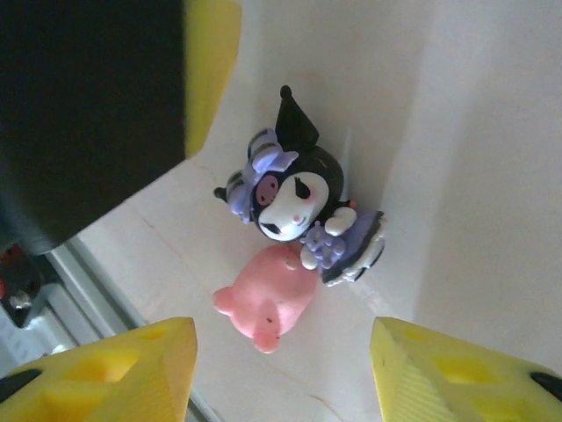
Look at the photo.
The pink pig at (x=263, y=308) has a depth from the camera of 0.136m.
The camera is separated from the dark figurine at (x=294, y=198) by 0.113m.
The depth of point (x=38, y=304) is 0.251m.
